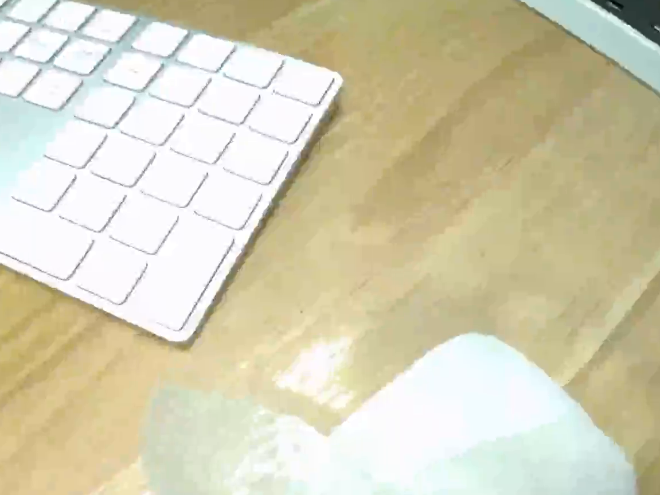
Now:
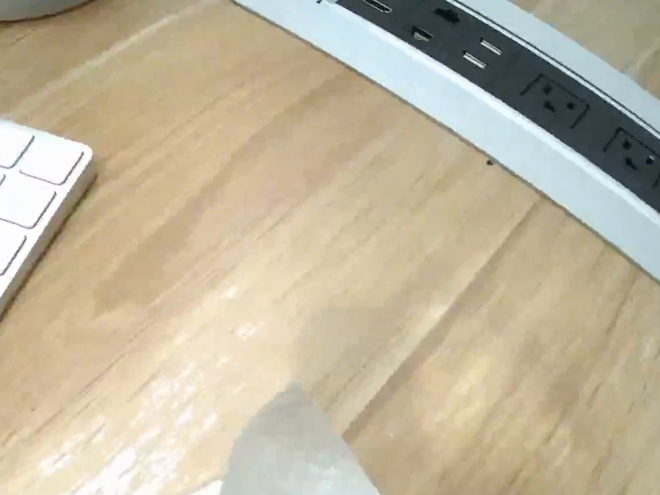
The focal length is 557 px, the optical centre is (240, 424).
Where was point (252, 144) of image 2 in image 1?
[481, 86]
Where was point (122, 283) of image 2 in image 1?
[376, 202]
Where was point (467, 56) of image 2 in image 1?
[657, 28]
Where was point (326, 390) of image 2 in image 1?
[575, 315]
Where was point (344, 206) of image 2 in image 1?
[573, 149]
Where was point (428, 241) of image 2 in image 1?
[650, 189]
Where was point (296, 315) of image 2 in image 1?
[541, 244]
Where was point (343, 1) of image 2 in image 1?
out of view
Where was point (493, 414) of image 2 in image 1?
out of view
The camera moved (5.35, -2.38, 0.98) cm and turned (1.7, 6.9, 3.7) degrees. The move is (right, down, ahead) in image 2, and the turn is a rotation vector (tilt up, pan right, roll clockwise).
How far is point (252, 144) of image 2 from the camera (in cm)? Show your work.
In image 1: (481, 86)
Lens distortion: too large to triangulate
Depth ~ 19.6 cm
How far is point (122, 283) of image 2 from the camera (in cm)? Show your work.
In image 1: (376, 202)
Lens distortion: small
Without the rotation = (376, 202) rotated by (-1.7, -6.9, -3.7) degrees = (292, 219)
Shift in x = 292 - 122 = 170 px
Pixels from centre = 292 - 240 = 52 px
Depth = (focal length * move right - pixels from centre * move ahead) / shift = (557 * 5.35 - 52 * 0.98) / 170 = (2979.95 - 50.96) / 170 = 2928.99 / 170 = 17.2 cm
